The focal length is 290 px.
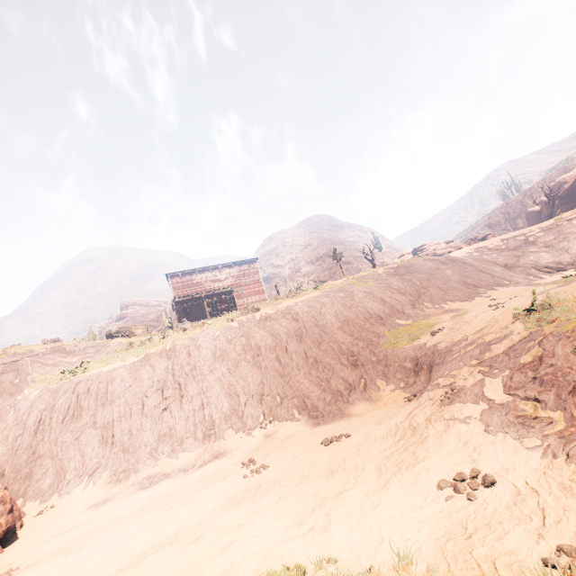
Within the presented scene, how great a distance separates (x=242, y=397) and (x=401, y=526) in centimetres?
941

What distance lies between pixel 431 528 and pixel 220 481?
18.3 feet

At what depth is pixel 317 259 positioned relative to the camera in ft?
202

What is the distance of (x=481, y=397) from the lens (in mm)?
5730

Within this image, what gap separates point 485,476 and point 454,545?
1209 mm

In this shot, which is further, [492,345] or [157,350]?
[157,350]

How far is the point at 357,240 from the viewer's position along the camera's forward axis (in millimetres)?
68125

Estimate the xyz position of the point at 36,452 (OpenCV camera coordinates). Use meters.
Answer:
(-10.24, 6.68, 11.72)

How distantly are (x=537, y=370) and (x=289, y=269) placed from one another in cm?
5962

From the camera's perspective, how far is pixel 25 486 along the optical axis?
1055 centimetres

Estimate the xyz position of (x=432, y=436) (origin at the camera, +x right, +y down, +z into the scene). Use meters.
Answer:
(2.81, 2.90, 5.61)

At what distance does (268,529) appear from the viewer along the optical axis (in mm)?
4656

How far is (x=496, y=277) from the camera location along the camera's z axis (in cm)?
1852

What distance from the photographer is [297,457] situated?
755 centimetres

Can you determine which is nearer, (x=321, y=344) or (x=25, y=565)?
(x=25, y=565)

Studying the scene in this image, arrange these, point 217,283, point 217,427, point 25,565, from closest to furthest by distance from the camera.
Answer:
point 25,565 → point 217,427 → point 217,283

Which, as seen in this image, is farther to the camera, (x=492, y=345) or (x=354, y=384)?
(x=354, y=384)

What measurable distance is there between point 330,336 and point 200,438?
7390mm

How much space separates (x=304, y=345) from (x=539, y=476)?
1073cm

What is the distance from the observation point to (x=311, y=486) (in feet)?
18.6

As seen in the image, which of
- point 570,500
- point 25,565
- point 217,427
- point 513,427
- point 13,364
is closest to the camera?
point 570,500

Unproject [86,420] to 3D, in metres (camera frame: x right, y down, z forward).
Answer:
(-8.54, 5.64, 12.23)

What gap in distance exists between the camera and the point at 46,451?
11.6 metres
